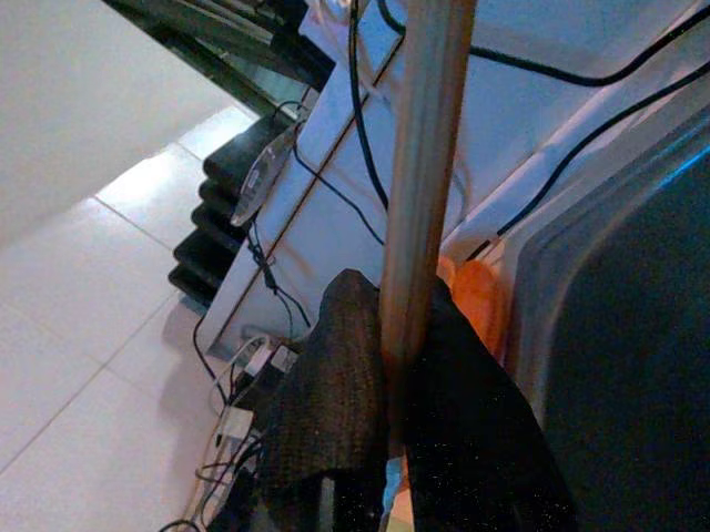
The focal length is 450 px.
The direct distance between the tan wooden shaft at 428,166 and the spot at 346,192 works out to 17in.
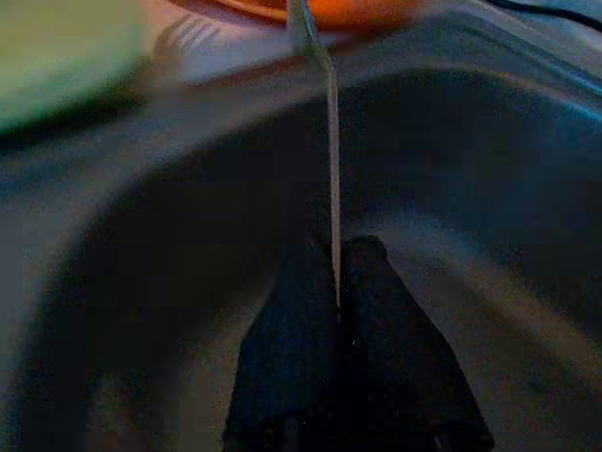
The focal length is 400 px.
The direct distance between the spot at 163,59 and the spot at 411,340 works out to 8in.
